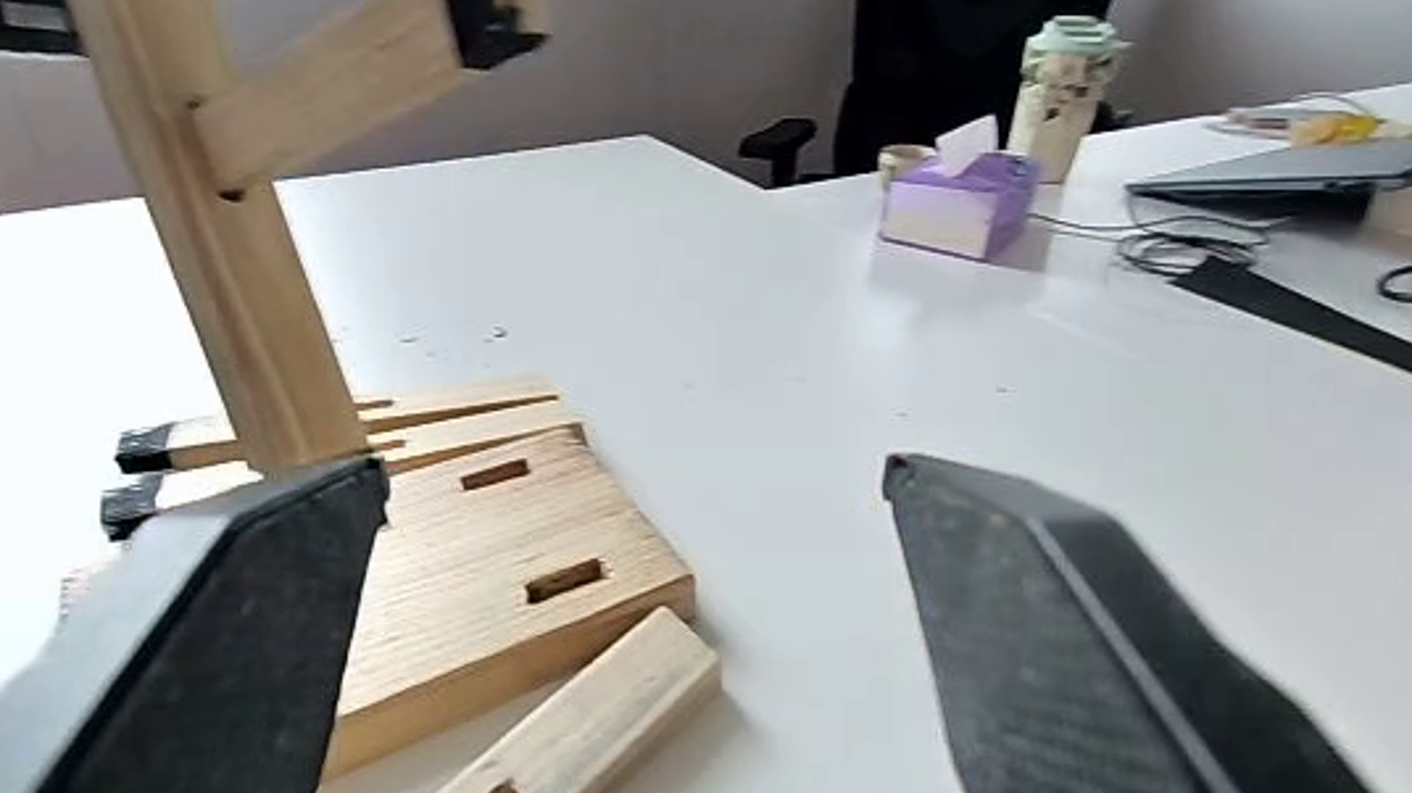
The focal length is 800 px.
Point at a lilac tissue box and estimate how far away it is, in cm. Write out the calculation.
Location: (970, 214)
Opposite edges: (892, 185), (1029, 215)
Size in the image = √((1029 − 892)² + (215 − 185)²) = 140 px
Physical size ≈ 12.3 cm
Depth = focal length × physical size / size in the image = 800 × 12.3 / 140 = 70.3 cm
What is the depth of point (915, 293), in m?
0.63
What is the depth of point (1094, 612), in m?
0.06
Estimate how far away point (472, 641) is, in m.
0.30
